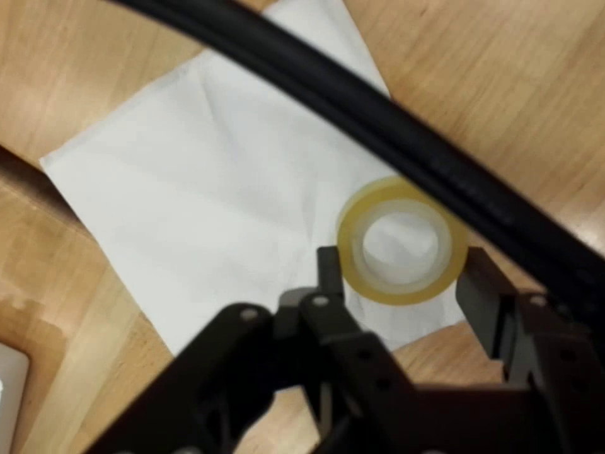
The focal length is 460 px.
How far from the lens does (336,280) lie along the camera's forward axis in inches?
5.46

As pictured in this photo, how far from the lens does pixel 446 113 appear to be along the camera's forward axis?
196 mm

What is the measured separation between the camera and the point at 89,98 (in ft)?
0.741

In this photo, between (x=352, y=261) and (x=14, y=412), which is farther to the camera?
(x=14, y=412)

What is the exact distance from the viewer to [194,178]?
227 millimetres

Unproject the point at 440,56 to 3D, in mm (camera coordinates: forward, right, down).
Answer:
(190, 57, -71)

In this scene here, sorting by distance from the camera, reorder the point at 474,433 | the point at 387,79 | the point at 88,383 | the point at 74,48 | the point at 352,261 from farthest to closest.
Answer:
the point at 88,383, the point at 74,48, the point at 387,79, the point at 352,261, the point at 474,433

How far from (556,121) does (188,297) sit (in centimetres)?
19.5

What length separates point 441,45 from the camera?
188 millimetres

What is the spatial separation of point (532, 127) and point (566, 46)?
3.2 cm

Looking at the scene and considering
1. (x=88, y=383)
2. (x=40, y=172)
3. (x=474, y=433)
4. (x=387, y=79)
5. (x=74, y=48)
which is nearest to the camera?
(x=474, y=433)

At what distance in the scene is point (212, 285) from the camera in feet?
0.798

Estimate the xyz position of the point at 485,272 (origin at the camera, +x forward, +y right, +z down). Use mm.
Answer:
(145, 58, 14)

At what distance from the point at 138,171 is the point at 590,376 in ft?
0.677

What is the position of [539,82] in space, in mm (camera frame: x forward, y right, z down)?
(185, 97, -59)

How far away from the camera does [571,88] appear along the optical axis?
18.4 cm

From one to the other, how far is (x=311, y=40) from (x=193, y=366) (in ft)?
0.494

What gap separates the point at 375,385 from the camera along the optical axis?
0.085 m

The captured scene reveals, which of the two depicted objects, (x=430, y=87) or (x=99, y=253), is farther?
(x=99, y=253)

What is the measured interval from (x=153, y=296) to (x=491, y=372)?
0.179 meters

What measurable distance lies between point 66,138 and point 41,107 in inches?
0.73

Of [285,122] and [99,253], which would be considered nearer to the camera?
[285,122]

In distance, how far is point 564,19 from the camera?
0.177 metres
